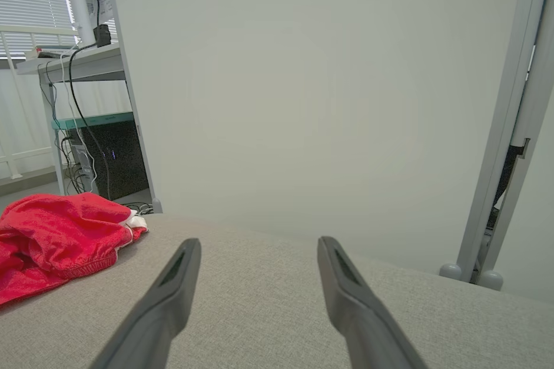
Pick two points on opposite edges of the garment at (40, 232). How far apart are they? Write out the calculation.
True size ≈ 13.2 cm
Endpoints: (27, 197), (61, 284)
Size in pixels = √((61 − 27)² + (284 − 197)²) = 93 px
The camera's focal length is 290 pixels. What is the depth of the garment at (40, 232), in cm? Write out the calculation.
Distance = focal length × true size / size in pixels = 290 × 13.2 / 93 = 41.2 cm
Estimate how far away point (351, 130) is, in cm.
61.6
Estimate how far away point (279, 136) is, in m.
0.72
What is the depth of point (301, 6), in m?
0.58
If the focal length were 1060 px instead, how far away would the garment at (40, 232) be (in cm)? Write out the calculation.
Distance = focal length × true size / size in pixels = 1060 × 13.2 / 93 = 150.5 cm
